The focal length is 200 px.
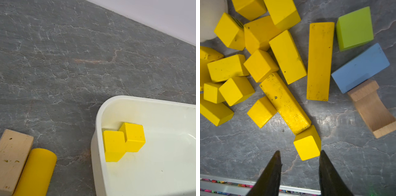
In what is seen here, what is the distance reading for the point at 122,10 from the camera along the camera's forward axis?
0.549m

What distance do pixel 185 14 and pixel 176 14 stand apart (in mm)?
27

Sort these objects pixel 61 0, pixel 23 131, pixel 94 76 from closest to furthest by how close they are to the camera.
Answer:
pixel 23 131
pixel 94 76
pixel 61 0

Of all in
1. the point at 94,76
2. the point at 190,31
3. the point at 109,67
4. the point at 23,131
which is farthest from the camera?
the point at 190,31

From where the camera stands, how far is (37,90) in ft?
1.054

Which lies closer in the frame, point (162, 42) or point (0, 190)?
point (0, 190)

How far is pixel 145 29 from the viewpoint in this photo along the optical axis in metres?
0.552

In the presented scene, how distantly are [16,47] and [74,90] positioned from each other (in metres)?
0.104

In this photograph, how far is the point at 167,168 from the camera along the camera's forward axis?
306mm

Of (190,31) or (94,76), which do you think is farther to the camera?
(190,31)

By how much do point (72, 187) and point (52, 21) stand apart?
0.296 meters

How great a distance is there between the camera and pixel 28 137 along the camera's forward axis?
0.790 feet

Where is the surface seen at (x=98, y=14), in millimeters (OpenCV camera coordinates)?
(8, -174, 503)

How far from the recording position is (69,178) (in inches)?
10.06

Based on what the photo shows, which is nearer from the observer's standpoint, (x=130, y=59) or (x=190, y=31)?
(x=130, y=59)

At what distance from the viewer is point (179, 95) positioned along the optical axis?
0.436m

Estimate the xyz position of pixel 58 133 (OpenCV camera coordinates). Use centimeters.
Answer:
(-5.1, 4.6, 28.9)

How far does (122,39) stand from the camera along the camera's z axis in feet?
1.575

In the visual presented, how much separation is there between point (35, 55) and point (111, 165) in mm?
203

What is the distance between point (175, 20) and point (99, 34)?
26.2 centimetres

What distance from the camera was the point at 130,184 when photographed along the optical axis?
0.271m

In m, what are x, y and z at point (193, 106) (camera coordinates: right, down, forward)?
(0.159, 0.013, 0.319)

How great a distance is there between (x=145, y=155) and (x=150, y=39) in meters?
0.322
